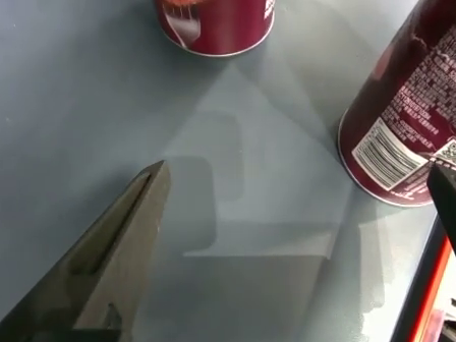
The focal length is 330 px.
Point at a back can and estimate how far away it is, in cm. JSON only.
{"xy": [216, 25], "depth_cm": 15.0}
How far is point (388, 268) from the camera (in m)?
0.150
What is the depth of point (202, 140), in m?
0.156
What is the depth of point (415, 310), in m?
0.142
